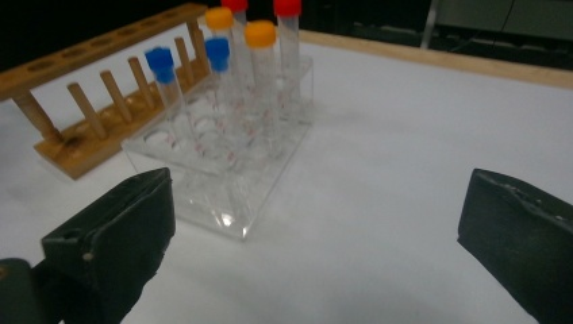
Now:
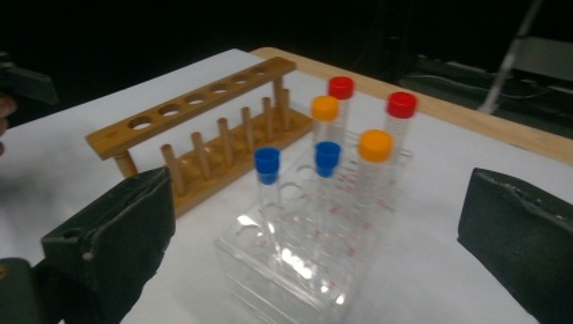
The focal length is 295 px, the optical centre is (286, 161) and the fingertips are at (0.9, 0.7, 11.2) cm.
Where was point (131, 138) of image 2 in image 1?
[32, 79]
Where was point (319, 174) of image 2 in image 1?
[213, 69]
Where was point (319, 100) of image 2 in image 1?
[213, 11]
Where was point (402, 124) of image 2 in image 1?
[288, 22]
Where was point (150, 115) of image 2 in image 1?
[52, 59]
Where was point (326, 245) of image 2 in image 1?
[230, 134]
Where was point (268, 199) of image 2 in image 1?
[171, 101]
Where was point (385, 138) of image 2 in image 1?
[266, 24]
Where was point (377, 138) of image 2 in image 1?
[259, 26]
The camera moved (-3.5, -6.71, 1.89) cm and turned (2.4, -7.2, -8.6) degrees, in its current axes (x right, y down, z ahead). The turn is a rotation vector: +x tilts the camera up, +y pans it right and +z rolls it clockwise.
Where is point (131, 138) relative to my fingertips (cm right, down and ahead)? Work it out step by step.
Match in image 1: (32, 79)
Lens distortion: small
Without the rotation = (32, 79) rotated by (-2.4, 7.2, 8.6) degrees = (105, 68)
Shift in y = 68 - 138 = -70 px
Pixels from centre = 68 - 161 = -93 px
Depth = (focal length * move down - pixels from centre * move ahead) / shift = (295 * (-6.71) - (-93) * 1.89) / (-70) = (-1979.45 - (-175.77)) / (-70) = -1803.68 / (-70) = 25.8 cm
Right of the camera = (x - centre x) * depth / focal length = (131 - 286) * 25.8 / 295 = -13.6 cm
Down from the camera = (y - centre y) * depth / focal length = (138 - 161) * 25.8 / 295 = -2.0 cm
From the fingertips = (right, down, depth) - fingertips = (-13.6, -2.0, 25.8) - (0.9, 0.7, 11.2) = (-14.5, -2.7, 14.6) cm
Between the fingers? no
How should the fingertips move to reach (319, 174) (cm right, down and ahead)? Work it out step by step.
Match in image 1: (213, 69)
Lens distortion: small
Without the rotation = (213, 69) rotated by (-2.4, 7.2, 8.6) degrees = (265, 77)
Shift in y = 77 - 174 = -97 px
Pixels from centre = 77 - 161 = -84 px
Depth = (focal length * move down - pixels from centre * move ahead) / shift = (295 * (-6.71) - (-84) * 1.89) / (-97) = (-1979.45 - (-158.76)) / (-97) = -1820.69 / (-97) = 18.8 cm
Right of the camera = (x - centre x) * depth / focal length = (319 - 286) * 18.8 / 295 = 2.1 cm
Down from the camera = (y - centre y) * depth / focal length = (174 - 161) * 18.8 / 295 = 0.8 cm
From the fingertips = (right, down, depth) - fingertips = (2.1, 0.8, 18.8) - (0.9, 0.7, 11.2) = (1.2, 0.1, 7.6) cm
Between the fingers? no
